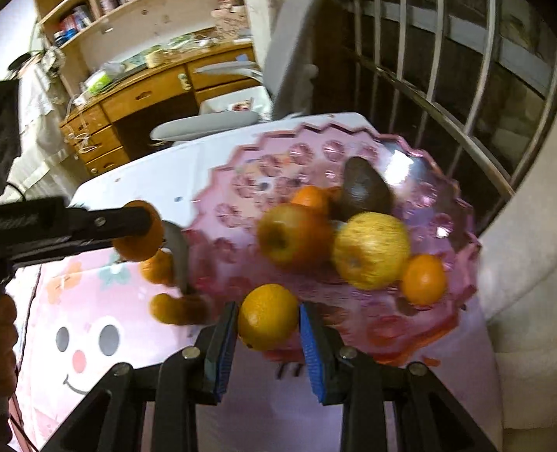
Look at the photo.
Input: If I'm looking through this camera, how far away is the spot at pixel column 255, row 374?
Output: 18.4 centimetres.
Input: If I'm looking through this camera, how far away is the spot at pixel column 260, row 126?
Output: 42.5 centimetres.
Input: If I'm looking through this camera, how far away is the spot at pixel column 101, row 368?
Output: 18.6 centimetres.
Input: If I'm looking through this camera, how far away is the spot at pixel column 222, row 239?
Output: 21.8 centimetres.
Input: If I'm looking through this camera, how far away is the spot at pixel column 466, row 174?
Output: 30.5 centimetres.
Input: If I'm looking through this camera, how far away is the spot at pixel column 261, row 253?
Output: 23.3 centimetres.
